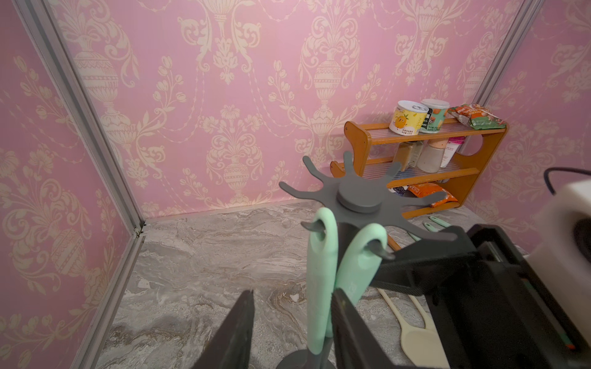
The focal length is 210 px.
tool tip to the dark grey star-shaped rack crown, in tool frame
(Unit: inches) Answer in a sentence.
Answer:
The three-part move needed to put the fingertips on the dark grey star-shaped rack crown is 1.6 inches right, 0.9 inches up and 1.7 inches forward.
